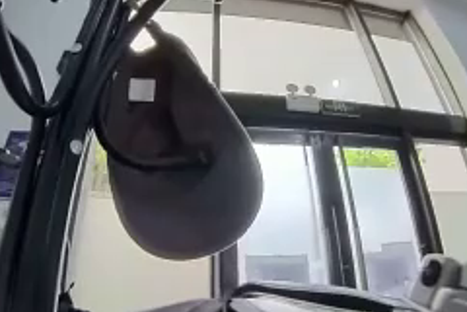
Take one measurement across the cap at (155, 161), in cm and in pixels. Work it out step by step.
True span ≈ 14.4 cm
Endpoints: (113, 192), (229, 109)
Span in the image = sqrt((229 - 113)^2 + (192 - 109)^2) = 143 px
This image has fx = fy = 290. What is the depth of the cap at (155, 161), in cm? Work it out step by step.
Depth = focal length * true span / span in the image = 290 * 14.4 / 143 = 29.2 cm
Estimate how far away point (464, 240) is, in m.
2.022
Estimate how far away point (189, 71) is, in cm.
33.9
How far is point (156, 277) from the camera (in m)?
1.701
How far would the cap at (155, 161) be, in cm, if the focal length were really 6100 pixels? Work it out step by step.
Depth = focal length * true span / span in the image = 6100 * 14.4 / 143 = 614.3 cm
